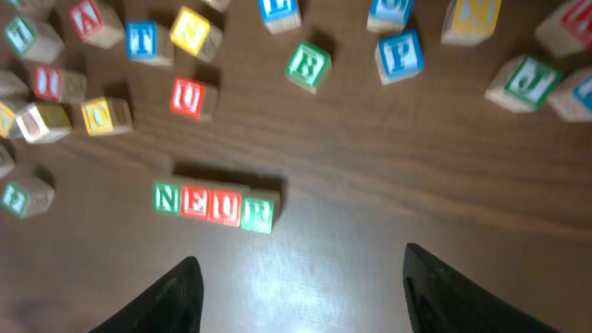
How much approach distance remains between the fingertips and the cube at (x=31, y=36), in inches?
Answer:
9.6
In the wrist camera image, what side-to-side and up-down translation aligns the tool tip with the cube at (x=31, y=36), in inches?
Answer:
left by 10.2, up by 2.5
